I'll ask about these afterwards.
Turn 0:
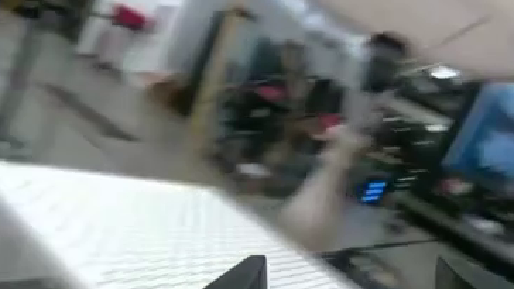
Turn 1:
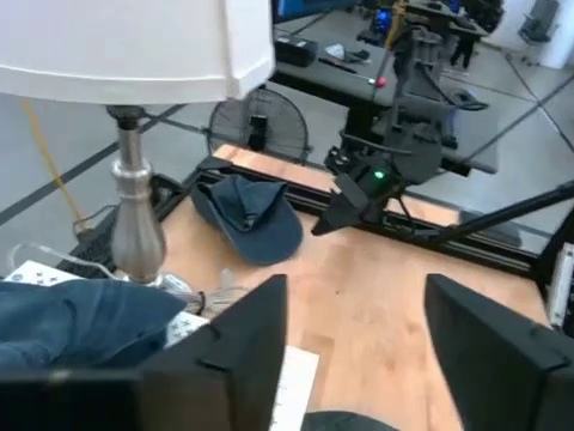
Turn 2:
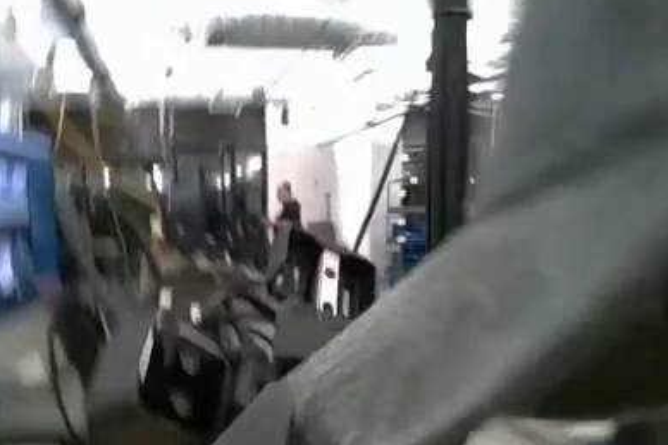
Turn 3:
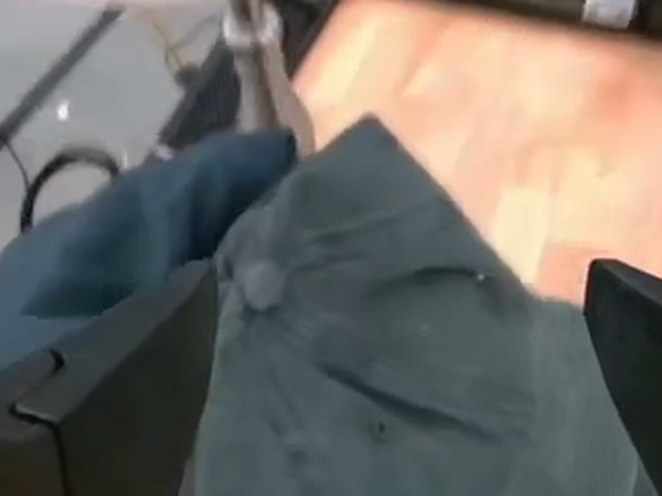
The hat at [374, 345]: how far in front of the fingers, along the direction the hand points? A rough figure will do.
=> about 116 mm
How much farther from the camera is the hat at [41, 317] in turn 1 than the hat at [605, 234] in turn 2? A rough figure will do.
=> 205 mm
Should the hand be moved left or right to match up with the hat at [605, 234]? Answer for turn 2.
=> right
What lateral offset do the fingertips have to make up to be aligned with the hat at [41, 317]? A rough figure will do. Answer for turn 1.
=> left 216 mm
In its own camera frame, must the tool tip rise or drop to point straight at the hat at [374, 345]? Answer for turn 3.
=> down
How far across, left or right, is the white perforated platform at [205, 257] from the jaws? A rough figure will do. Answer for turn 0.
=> left 77 mm
